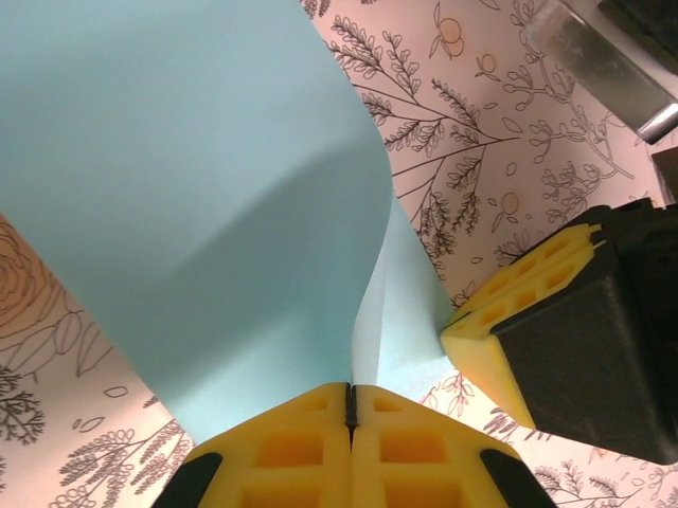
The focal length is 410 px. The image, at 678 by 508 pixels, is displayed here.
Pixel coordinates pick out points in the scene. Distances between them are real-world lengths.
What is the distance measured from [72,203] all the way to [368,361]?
10.2cm

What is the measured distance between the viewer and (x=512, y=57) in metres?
0.162

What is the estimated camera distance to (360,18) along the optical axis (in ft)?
0.442

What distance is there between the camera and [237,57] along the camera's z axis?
0.120 m

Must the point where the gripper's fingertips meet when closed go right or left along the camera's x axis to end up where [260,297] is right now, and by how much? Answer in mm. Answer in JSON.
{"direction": "left", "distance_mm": 27}

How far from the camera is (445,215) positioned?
0.155 meters

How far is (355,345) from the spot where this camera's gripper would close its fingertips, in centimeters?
5.0

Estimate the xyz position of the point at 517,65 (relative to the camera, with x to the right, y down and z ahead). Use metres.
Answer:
(0.070, -0.076, 0.163)

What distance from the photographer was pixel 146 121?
11.2 centimetres

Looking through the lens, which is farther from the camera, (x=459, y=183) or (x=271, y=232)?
(x=459, y=183)

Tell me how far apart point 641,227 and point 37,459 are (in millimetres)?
167

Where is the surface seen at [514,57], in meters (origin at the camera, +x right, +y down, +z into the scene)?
(0.068, -0.078, 0.162)

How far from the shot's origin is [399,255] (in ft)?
0.484

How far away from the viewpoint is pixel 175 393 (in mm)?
120

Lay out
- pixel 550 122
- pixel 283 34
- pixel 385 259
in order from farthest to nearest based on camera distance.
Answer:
1. pixel 550 122
2. pixel 385 259
3. pixel 283 34

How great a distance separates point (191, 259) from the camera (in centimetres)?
11.9

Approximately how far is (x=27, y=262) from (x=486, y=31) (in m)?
0.169

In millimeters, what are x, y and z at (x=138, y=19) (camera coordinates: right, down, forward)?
(-55, -63, 109)

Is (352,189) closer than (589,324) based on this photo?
No

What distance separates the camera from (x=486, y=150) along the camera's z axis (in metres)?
0.160

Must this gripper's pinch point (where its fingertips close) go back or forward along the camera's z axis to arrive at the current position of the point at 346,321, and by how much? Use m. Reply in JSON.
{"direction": "forward", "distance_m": 0.047}

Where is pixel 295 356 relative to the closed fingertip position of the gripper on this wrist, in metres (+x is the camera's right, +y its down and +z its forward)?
(-0.017, -0.001, 0.041)

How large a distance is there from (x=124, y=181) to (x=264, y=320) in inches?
2.21

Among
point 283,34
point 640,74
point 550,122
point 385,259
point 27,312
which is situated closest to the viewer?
point 640,74

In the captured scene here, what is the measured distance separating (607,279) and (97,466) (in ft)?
0.465

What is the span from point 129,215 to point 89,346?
37 millimetres

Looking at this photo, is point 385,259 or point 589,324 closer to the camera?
point 589,324
